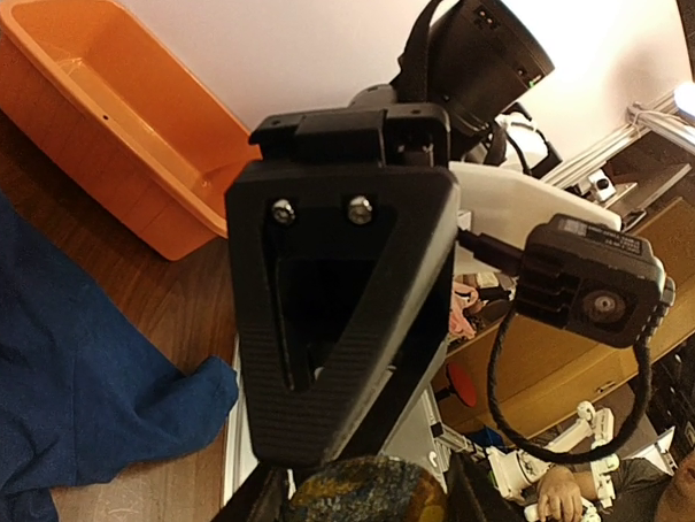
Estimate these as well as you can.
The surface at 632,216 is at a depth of 498 millimeters.
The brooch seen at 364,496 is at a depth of 80 millimeters.
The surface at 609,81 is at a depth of 556 millimeters.
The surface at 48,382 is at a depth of 203 millimeters.
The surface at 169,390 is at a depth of 293 millimeters.
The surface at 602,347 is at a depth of 2254 millimeters.
